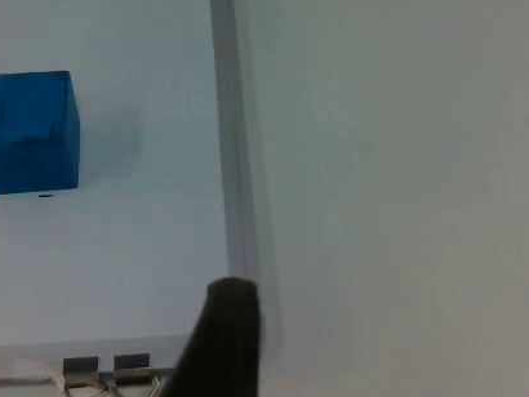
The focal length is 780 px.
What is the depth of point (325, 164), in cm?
46.7
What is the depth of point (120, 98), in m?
0.50
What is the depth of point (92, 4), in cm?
56.1
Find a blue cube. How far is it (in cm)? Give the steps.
Position in the image: (27, 133)
Endpoints: (24, 74), (30, 192)
Span in the image = sqrt((30 - 24)^2 + (192 - 74)^2) = 118 px
Actual span: about 6.7 cm
Depth = focal length * actual span / span in the image = 780 * 6.7 / 118 = 44.3 cm
